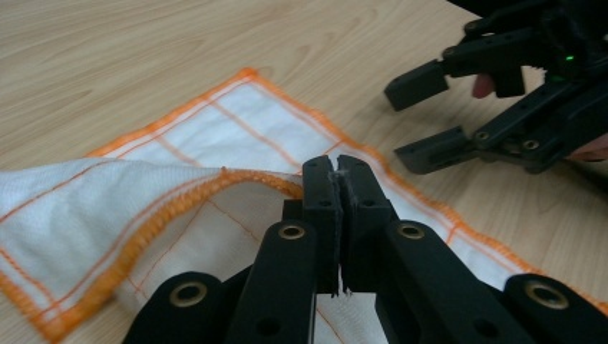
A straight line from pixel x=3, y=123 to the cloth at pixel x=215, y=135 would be 126 millimetres long.
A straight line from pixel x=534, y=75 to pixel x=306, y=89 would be 233 millimetres long.
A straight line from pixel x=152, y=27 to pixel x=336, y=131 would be 186 millimetres long.
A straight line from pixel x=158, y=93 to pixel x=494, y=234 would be 243 millimetres long.
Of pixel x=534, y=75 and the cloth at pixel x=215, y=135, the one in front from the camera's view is the cloth at pixel x=215, y=135.
